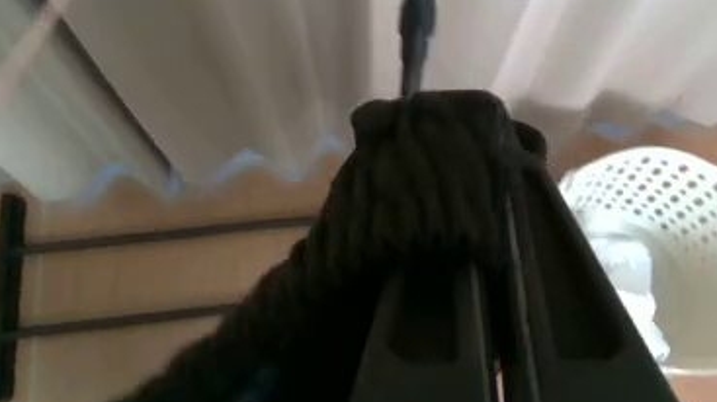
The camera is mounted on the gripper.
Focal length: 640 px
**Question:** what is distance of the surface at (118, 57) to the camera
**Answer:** 89.3 cm

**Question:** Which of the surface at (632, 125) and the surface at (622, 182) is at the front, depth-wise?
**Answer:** the surface at (622, 182)

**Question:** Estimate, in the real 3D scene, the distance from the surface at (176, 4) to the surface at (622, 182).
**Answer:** 80.4 cm

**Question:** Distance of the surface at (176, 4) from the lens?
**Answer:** 87.8 cm

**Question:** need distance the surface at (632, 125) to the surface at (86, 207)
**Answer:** 117.6 cm

